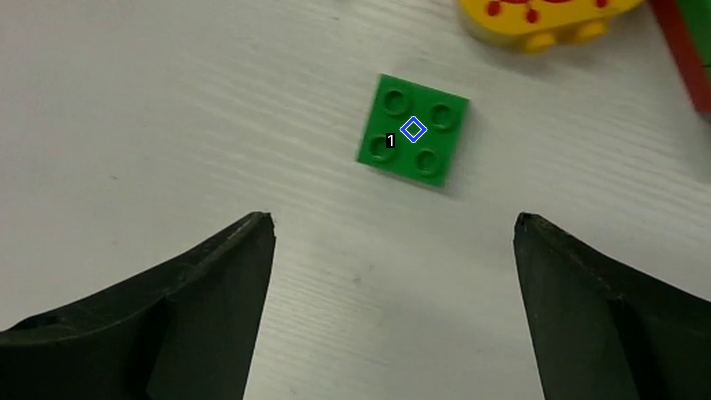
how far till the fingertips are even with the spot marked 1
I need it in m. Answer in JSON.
{"estimate_m": 0.040}

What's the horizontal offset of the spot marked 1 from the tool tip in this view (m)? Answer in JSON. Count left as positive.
{"left_m": -0.007}

